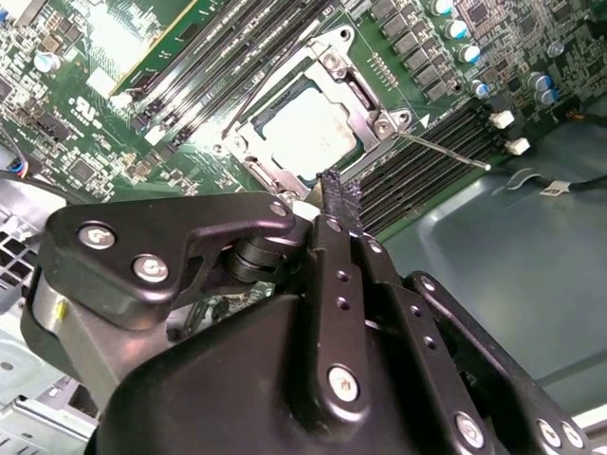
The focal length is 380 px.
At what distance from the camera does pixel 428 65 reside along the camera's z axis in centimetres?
19.5

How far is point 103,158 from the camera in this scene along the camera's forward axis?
225 millimetres

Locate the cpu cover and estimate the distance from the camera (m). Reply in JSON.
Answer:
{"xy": [353, 83], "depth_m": 0.201}

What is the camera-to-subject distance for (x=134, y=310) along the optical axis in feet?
0.216

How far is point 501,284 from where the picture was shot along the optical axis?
0.176 meters

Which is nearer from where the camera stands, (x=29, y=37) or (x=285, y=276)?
(x=285, y=276)

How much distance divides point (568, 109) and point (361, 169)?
4.79 inches

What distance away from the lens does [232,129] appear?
21.3cm

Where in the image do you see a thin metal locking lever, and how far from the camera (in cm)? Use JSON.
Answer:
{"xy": [444, 152], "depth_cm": 22.0}

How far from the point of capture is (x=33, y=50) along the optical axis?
0.195 meters

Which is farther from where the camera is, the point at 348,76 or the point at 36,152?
the point at 36,152

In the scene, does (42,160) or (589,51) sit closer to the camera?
(589,51)

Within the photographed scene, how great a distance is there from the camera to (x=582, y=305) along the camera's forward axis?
145 mm

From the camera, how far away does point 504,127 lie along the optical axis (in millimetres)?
199

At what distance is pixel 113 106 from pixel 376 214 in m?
0.169

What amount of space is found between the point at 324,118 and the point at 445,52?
0.234 feet

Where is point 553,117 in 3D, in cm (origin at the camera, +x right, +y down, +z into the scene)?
(14.5, -6.3, 21.5)

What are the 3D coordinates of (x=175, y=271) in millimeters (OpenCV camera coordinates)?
(-24, 9, 73)

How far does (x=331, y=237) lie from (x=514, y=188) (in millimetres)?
153
